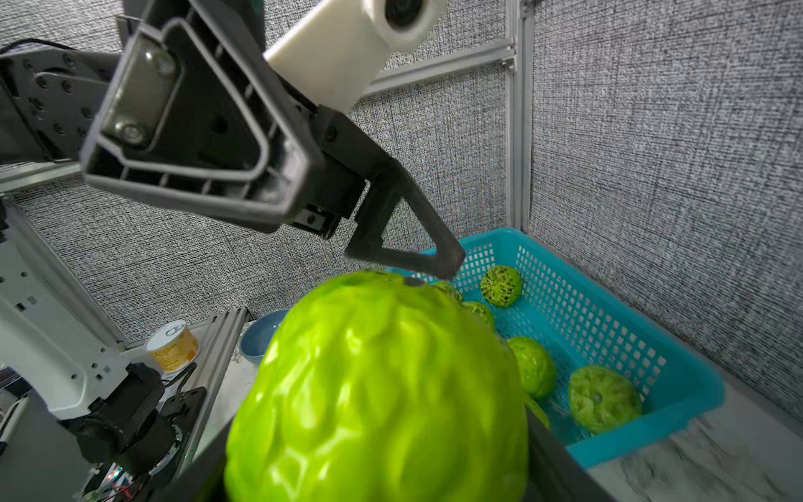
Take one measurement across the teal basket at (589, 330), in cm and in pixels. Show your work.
True size ≈ 32.8 cm
Opposite edges: (520, 232), (659, 439)
Apparent size = √((659 - 520)² + (439 - 232)²) = 249 px
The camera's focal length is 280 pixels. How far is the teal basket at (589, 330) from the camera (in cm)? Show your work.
Distance from the camera = focal length · true size / apparent size = 280 · 32.8 / 249 = 36.9 cm
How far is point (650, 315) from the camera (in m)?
0.454
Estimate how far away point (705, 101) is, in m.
0.317
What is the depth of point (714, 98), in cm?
30.8
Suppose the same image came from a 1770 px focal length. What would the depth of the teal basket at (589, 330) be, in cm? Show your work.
Distance from the camera = focal length · true size / apparent size = 1770 · 32.8 / 249 = 233.2 cm
